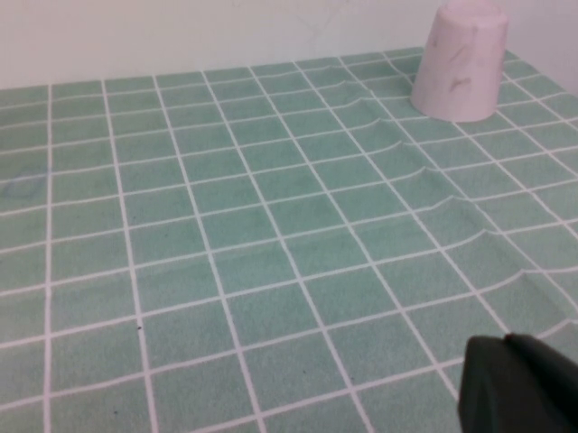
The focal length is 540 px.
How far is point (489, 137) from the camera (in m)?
0.437
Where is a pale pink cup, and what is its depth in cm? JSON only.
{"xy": [461, 64], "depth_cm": 43.2}
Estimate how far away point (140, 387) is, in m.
0.256
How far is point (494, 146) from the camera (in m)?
0.427
